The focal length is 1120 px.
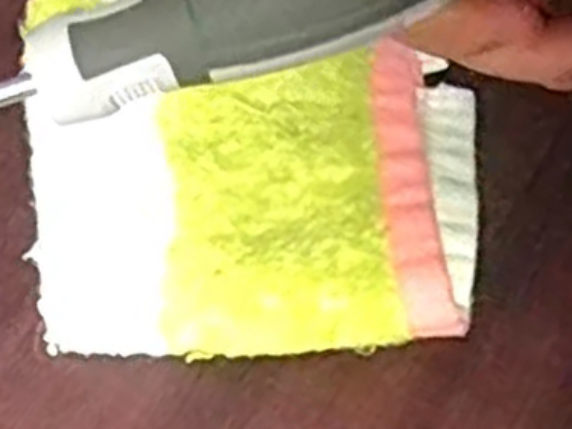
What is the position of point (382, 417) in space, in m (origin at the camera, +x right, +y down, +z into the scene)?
(0.029, 0.062, 0.352)

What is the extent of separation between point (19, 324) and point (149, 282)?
0.154 feet

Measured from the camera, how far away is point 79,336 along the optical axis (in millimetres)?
343

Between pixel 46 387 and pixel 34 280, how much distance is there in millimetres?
35

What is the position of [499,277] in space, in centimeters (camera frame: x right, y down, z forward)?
(6.8, 2.0, 37.5)

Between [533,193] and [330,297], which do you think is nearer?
[330,297]

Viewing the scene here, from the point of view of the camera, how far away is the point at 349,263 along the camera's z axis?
0.337 metres

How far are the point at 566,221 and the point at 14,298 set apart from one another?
0.182m

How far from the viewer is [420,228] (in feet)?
1.132

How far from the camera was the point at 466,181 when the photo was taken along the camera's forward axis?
374mm

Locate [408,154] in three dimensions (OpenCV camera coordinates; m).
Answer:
(0.038, -0.019, 0.366)

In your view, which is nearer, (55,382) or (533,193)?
(55,382)

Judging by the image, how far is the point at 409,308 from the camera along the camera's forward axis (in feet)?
1.094

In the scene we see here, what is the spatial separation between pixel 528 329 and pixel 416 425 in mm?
50

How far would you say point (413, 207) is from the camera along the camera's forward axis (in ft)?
1.154

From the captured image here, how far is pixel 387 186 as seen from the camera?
358 mm

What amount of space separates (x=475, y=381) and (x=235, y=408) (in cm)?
7.6

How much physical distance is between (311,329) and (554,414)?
8.3 cm

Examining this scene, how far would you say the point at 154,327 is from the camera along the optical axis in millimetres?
341

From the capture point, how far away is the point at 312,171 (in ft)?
1.187
